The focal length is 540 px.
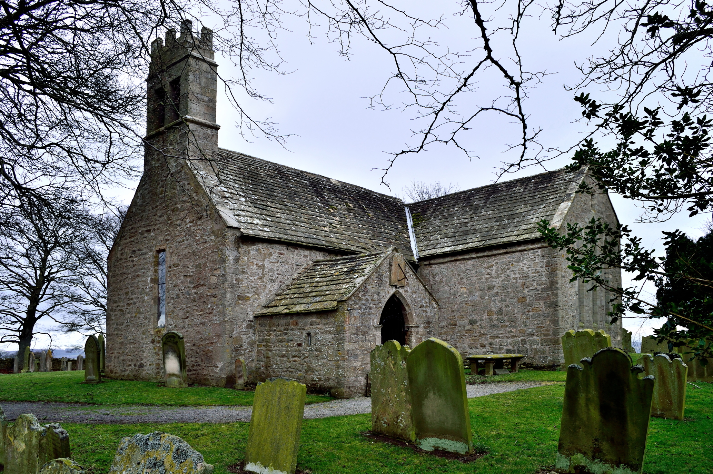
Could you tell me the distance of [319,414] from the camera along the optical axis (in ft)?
32.8

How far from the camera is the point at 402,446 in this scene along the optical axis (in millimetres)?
7336

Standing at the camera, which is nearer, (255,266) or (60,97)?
(60,97)

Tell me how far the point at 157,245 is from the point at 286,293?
5179mm

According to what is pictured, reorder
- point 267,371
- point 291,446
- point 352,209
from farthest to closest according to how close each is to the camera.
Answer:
1. point 352,209
2. point 267,371
3. point 291,446

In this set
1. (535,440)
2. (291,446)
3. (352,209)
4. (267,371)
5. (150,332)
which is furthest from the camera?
(352,209)

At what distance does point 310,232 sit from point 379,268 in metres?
4.28

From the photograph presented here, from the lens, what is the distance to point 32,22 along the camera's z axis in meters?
7.00

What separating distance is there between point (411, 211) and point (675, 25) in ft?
67.4

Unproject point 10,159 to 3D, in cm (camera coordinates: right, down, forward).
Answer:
(-499, -112, 771)

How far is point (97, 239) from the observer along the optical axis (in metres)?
27.5

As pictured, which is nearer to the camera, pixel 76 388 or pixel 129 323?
pixel 76 388

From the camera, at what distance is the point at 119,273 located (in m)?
19.0

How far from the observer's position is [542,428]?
8.12 meters

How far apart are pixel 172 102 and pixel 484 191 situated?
1764 centimetres

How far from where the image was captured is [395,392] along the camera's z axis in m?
7.84

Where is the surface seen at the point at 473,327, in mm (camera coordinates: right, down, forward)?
(4190, 3241, 19234)

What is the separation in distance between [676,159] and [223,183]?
14.0m

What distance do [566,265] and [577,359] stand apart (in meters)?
5.47

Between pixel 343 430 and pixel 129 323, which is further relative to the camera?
pixel 129 323

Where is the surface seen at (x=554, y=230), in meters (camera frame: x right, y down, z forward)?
(2.03, -0.07, 5.48)

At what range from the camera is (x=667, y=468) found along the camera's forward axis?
621cm

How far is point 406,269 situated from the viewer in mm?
14852
